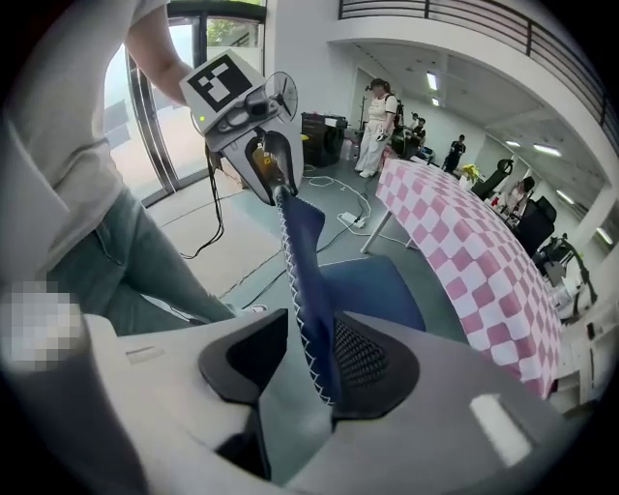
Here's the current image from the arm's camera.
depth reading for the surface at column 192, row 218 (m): 1.34
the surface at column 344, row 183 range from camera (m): 2.04
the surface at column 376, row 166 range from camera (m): 2.19
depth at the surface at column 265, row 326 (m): 0.07
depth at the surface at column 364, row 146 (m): 2.03
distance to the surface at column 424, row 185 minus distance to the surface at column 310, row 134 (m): -1.54
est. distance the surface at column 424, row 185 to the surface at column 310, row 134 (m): 2.19
